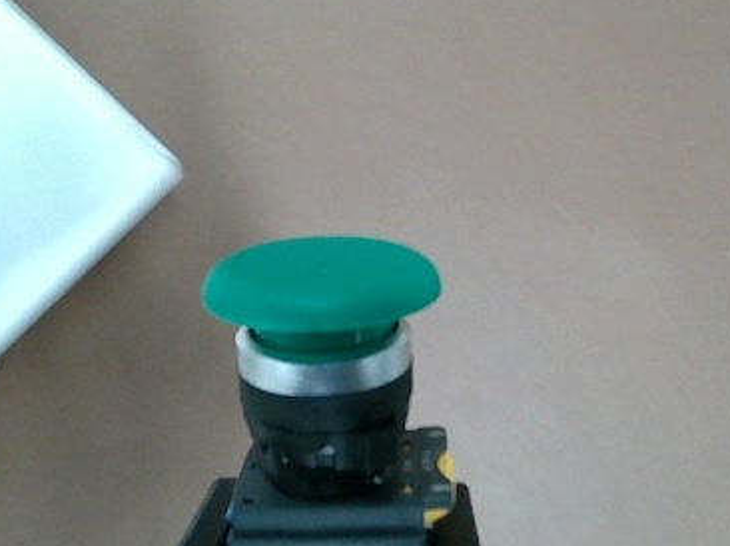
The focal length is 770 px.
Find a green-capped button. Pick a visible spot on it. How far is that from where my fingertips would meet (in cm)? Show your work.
Where the fingertips would meet: at (345, 529), depth ≈ 16.4 cm
Green-capped button: at (326, 295), depth ≈ 11.7 cm
Ahead = object depth - fingertip depth = 11.7 - 16.4 = -4.7 cm
Right of the fingertips ≈ 0.0 cm
Down from the fingertips ≈ -5.3 cm
Distance = √(ahead² + right² + down²) = √((-4.7)² + 0.0² + (-5.3)²) = 7.1 cm
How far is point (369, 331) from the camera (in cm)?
12.3
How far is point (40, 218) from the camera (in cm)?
32.9
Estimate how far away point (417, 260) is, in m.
0.129
